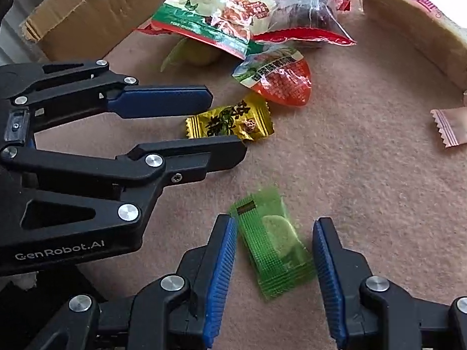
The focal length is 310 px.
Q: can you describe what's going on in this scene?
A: black gripper fingers, some with blue inner pads, reach over a brown surface scattered with small wrapped packets. one pair is positioned around a packet near the bottom middle, and more colorful packaging sits toward the top. there's also some cardboard in the top left corner.
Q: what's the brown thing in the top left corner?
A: a piece of cardboard, maybe part of a box
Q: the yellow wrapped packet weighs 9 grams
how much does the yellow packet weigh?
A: the yellow packet weighs 9 grams.
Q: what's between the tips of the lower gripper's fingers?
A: a small green wrapped packet
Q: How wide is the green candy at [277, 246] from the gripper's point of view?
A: 2.2 cm
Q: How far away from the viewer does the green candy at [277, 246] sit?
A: 12.3 cm
